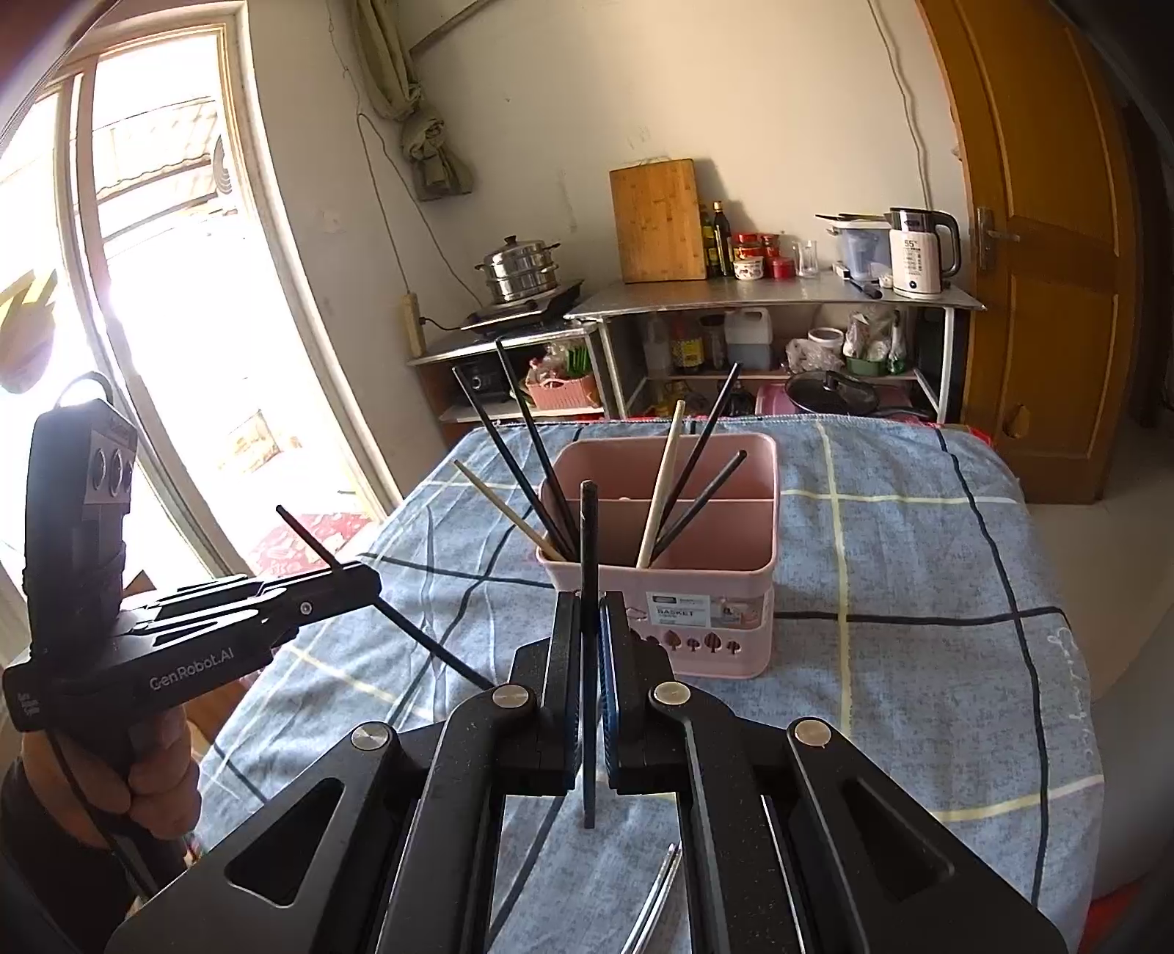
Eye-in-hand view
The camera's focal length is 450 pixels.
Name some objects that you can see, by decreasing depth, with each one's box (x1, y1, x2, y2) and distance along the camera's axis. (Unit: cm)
1. pink storage basket: [526, 374, 601, 410], 142.4 cm
2. stainless steel pot: [476, 236, 560, 303], 135.7 cm
3. wooden cutting board: [610, 159, 706, 283], 132.5 cm
4. dark glass bottle: [713, 201, 734, 277], 127.4 cm
5. black pan: [786, 371, 932, 420], 119.3 cm
6. clear plastic container: [831, 220, 892, 281], 99.5 cm
7. white electric kettle: [888, 208, 961, 298], 79.7 cm
8. pink plastic basket: [536, 434, 778, 678], 25.3 cm

